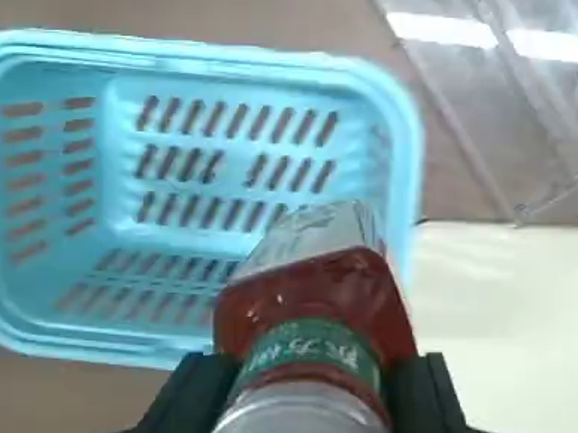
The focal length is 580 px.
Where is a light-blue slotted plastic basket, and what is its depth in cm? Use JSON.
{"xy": [118, 167], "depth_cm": 56.6}
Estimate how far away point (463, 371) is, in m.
0.61
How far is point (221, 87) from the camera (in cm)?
54.8
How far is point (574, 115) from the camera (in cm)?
54.7
